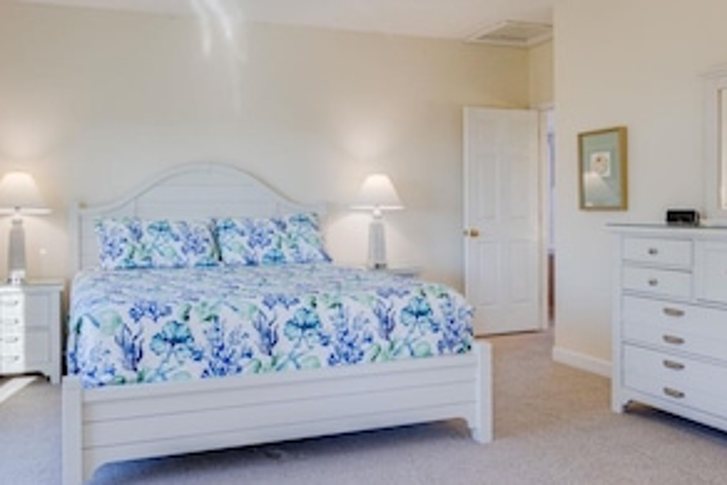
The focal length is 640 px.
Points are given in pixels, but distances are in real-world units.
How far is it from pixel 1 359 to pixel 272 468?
2.16 meters

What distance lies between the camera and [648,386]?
142 inches

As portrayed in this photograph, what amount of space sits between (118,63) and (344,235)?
2.23 m

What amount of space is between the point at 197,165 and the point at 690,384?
3.34 metres

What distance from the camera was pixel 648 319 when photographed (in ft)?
11.8

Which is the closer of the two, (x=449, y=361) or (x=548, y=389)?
(x=449, y=361)

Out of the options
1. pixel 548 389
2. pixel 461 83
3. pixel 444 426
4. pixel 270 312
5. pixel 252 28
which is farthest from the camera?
pixel 461 83

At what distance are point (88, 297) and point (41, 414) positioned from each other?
3.04 feet

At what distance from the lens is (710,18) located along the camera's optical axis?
150 inches

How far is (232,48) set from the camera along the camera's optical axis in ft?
16.0

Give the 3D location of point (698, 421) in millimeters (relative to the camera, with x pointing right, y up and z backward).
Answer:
(1580, -857, -3437)

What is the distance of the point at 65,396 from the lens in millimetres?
2387

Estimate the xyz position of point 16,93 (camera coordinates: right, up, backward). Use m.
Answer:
(-2.46, 1.06, -4.19)

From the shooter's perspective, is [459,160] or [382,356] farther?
[459,160]

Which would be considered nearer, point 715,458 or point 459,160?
point 715,458

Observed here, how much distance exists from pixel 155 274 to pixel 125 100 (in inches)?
61.5

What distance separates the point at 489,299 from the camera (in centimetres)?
582

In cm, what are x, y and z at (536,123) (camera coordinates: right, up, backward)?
(150, 110, -604)

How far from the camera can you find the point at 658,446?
327 centimetres

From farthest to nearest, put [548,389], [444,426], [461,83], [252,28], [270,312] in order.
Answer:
[461,83], [252,28], [548,389], [444,426], [270,312]

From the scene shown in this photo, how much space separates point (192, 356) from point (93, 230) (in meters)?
2.20

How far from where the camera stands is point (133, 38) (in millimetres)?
4528

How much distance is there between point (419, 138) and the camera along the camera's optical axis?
18.5 ft
